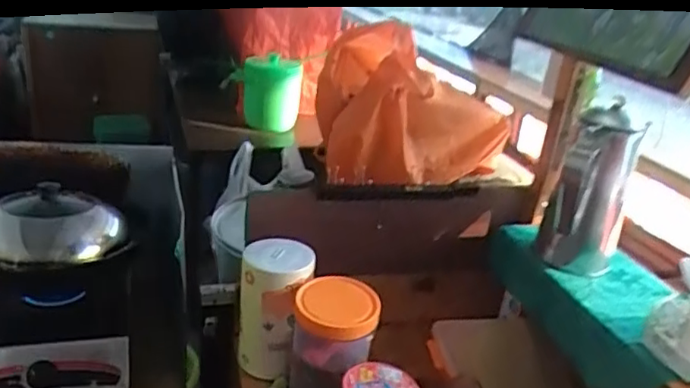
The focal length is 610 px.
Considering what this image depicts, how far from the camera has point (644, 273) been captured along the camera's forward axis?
3.293 ft

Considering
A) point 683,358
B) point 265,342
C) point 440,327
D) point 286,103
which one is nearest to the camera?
point 683,358

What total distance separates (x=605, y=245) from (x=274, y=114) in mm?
1279

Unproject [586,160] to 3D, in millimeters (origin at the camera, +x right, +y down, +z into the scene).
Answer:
(350, -49, 879)

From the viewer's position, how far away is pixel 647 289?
3.154 feet

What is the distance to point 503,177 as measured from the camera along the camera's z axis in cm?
118.4

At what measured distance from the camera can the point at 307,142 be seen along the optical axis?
241.2cm

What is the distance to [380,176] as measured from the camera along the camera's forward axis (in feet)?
3.421

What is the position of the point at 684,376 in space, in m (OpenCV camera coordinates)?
(0.413, 0.222, 0.738)

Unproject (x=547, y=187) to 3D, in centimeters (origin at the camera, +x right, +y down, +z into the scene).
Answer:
(36.0, -1.1, 107.8)

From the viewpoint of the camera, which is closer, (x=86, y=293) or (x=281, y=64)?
(x=86, y=293)

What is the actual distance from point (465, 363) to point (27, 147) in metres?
1.088

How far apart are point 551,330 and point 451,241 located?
0.261 metres

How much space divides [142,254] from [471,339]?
1.992 feet

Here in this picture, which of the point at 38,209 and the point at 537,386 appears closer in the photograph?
the point at 537,386

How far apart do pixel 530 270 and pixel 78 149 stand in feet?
3.315

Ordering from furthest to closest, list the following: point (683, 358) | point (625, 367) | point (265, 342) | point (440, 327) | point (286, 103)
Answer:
point (286, 103) → point (440, 327) → point (265, 342) → point (625, 367) → point (683, 358)

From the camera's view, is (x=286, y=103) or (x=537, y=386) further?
(x=286, y=103)

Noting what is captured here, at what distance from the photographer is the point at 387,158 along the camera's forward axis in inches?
40.77

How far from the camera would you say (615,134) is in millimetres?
905

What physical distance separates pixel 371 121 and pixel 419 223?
213 millimetres

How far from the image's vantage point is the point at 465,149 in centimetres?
114.6

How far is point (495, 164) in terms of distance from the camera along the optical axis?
1.178 meters
